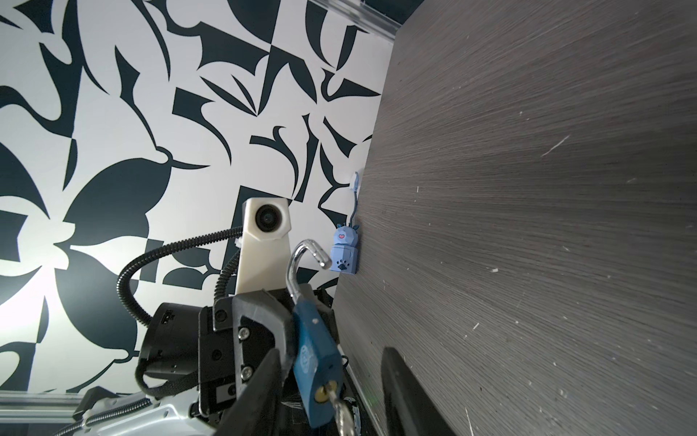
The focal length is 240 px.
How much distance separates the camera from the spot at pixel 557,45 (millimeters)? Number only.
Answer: 234
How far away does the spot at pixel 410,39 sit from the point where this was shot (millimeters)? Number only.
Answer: 527
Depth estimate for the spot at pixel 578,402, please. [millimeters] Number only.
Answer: 169
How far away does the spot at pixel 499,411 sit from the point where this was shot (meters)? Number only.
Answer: 0.214
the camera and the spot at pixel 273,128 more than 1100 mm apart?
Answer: No
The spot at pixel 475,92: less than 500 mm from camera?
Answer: Yes
